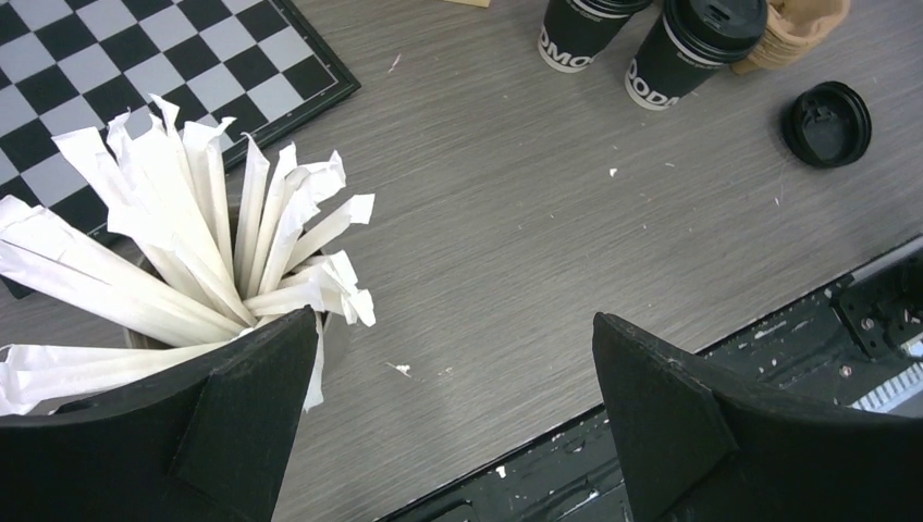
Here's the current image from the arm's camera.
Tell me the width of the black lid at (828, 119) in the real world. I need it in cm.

Probably around 9.5 cm.

